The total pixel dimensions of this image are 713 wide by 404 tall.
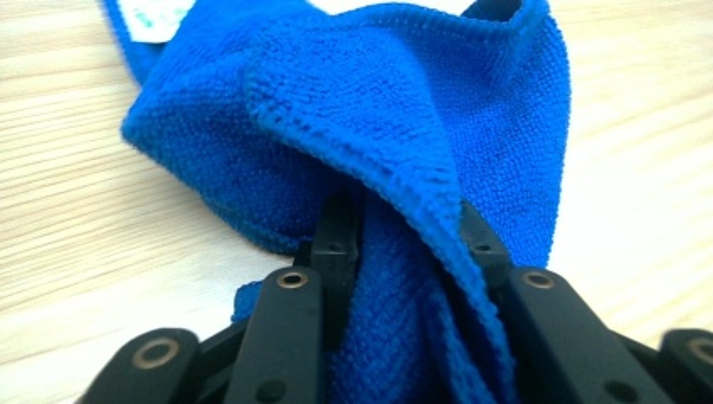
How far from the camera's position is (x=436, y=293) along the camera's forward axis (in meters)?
0.071

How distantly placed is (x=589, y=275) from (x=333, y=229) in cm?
9.3

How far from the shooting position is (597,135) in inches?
5.76

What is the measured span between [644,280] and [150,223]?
161 millimetres

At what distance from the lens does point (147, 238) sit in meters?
0.109

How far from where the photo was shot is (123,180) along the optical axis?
0.116 m

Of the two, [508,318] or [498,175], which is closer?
[508,318]

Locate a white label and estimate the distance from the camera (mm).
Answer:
(155, 19), 138 mm

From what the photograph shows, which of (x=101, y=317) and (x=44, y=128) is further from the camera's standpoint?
(x=44, y=128)

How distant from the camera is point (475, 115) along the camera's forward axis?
95 millimetres

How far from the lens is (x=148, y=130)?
0.078m

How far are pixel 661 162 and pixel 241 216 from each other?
0.528 ft

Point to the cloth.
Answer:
(404,133)

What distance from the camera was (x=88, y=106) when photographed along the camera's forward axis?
0.126 metres

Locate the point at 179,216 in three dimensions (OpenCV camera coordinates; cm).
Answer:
(-5.5, 0.5, 11.3)

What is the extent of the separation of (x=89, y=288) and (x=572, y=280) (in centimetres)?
14.6

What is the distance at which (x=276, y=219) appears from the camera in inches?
3.57

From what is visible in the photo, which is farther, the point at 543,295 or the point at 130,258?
the point at 130,258

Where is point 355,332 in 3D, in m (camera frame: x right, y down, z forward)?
(0.000, 0.027, 0.074)
